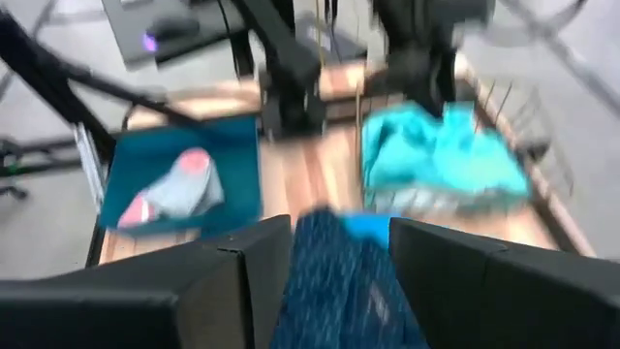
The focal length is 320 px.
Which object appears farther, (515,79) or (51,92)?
(515,79)

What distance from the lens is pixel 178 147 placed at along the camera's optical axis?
24.06 inches

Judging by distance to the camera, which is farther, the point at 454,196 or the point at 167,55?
the point at 167,55

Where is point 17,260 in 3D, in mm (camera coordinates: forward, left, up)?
(1438, 1352, -387)

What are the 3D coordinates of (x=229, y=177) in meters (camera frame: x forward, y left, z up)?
(0.586, 0.151, -0.003)

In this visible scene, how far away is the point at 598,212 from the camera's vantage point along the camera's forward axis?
142.7 centimetres

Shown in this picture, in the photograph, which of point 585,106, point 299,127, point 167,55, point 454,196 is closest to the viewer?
point 454,196

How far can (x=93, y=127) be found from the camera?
54.9 cm

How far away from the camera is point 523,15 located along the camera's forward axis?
2321mm

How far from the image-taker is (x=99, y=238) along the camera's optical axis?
1.770 ft

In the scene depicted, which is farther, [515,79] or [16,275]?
[515,79]

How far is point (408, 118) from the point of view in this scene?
0.472 meters

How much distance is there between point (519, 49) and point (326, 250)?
239.1 cm

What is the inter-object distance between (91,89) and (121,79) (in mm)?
1994

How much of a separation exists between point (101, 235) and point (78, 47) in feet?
8.492

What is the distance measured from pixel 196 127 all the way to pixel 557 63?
7.854ft

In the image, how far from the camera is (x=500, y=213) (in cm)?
51.7

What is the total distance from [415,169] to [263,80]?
1.271 ft

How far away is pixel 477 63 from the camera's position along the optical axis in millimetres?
2053

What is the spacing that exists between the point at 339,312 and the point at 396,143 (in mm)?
243

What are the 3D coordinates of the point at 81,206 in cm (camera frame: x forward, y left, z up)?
(158.2, 116.2, -15.5)

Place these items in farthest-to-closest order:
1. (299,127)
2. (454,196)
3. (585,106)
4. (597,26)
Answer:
(597,26) > (585,106) > (299,127) > (454,196)

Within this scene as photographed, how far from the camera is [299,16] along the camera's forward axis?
6.621 ft
